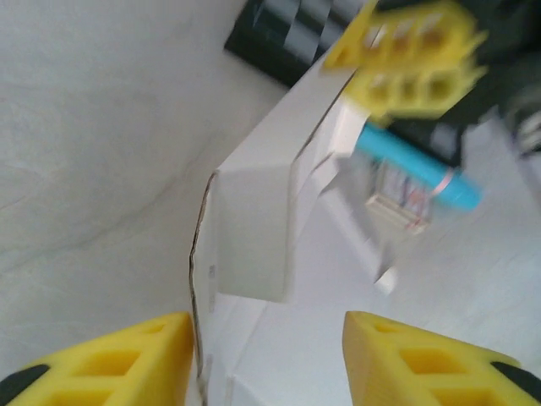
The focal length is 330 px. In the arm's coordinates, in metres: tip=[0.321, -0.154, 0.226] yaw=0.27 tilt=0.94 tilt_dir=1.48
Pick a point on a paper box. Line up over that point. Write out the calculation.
Paper box: at (254, 229)
Going straight down, the gripper lands at: (154, 339)
Error right in the image ≈ -0.008 m, ignoring height (the point only appears right of the landing spot because of the viewpoint)
Error up in the image ≈ 0.027 m
Image right, in the arm's axes = (cos(yaw), sin(yaw)) = (cos(0.27), sin(0.27)) = (0.964, 0.267)
Image up, in the arm's axes = (-sin(yaw), cos(yaw)) = (-0.267, 0.964)
Move = error right · image right + error up · image up = -0.008 · (0.964, 0.267) + 0.027 · (-0.267, 0.964) = (-0.015, 0.024) m
Goal = tip + move = (0.321, -0.154) + (-0.015, 0.024) = (0.306, -0.130) m
Length of the move = √((-0.015)² + 0.024²) = 0.028 m
Lined up before moving (within 0.02 m)? 0.028 ≥ 0.02, so no
